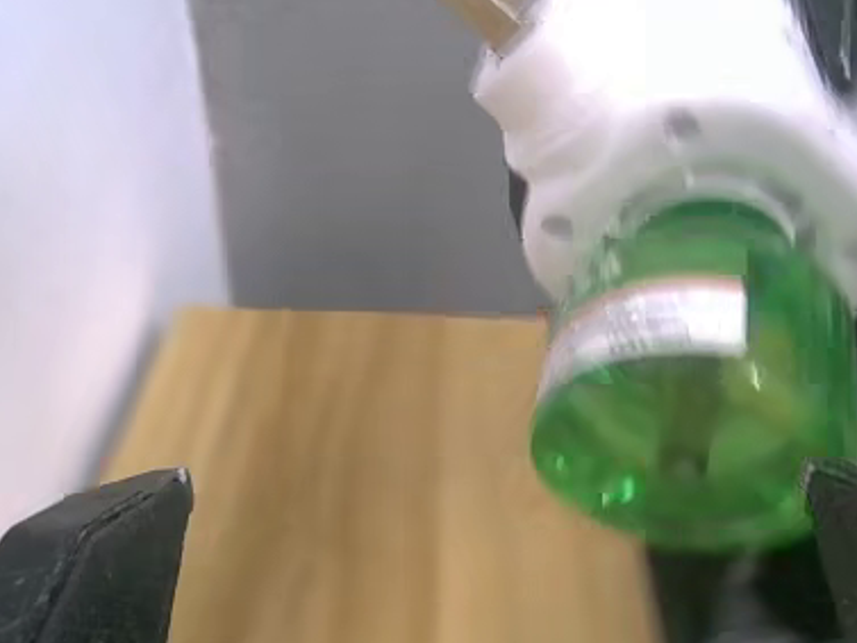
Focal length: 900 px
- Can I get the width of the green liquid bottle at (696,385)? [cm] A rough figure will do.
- around 4 cm
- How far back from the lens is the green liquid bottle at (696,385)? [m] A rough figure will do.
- around 0.11 m
